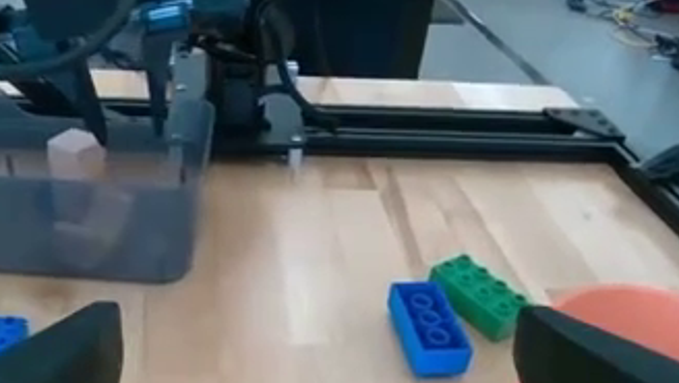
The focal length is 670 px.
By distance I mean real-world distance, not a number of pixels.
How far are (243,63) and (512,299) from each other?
297 mm

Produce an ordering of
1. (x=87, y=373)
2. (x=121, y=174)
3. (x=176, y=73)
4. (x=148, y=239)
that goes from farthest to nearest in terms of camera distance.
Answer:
(x=176, y=73)
(x=121, y=174)
(x=148, y=239)
(x=87, y=373)

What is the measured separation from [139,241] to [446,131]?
351 millimetres

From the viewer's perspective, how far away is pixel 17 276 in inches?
16.72

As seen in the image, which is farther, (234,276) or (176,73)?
(176,73)

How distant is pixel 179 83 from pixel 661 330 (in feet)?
1.336

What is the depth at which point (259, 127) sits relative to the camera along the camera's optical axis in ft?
1.976

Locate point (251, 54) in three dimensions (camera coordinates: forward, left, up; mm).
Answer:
(577, 78, 118)

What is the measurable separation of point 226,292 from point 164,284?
0.140 feet

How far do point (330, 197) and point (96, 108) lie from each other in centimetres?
20.5

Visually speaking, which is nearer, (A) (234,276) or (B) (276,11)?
(A) (234,276)

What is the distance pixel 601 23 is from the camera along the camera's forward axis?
397.3cm

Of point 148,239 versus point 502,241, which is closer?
point 148,239

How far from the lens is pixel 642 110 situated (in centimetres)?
296.8

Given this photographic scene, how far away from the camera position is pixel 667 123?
2890mm

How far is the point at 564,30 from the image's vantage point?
379.9cm

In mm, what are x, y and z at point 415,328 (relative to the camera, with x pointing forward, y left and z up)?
(411, -44, -83)

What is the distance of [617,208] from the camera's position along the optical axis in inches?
23.92

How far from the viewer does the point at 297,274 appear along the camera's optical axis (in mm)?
469

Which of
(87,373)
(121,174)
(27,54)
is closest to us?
(87,373)

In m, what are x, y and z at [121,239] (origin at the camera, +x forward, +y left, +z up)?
(0.413, 0.141, -0.030)

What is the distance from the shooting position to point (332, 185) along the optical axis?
0.578m

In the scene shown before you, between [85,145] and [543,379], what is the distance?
0.417 metres
